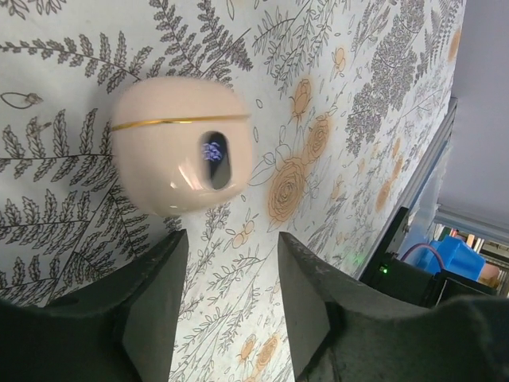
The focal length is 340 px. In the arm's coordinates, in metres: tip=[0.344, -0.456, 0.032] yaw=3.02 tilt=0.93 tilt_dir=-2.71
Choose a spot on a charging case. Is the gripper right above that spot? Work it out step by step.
Charging case: pixel (180, 119)
Going straight down, the gripper lands at: (199, 223)
Gap right in the image ≈ -0.028 m
Gap up in the image ≈ 0.057 m
Image right, in the arm's axes = (cos(yaw), sin(yaw)) = (cos(3.02), sin(3.02)) = (-0.993, 0.121)
Image up, in the arm's axes = (-sin(yaw), cos(yaw)) = (-0.121, -0.993)
Move = gap right × image right + gap up × image up = -0.028 × (-0.993, 0.121) + 0.057 × (-0.121, -0.993) = (0.021, -0.060) m
Goal = tip + move = (0.344, -0.456) + (0.021, -0.060) = (0.365, -0.516) m
Distance to move = √(0.021² + (-0.060)²) = 0.064 m
Lined up (within 0.02 m)? 0.064 ≥ 0.02, so no
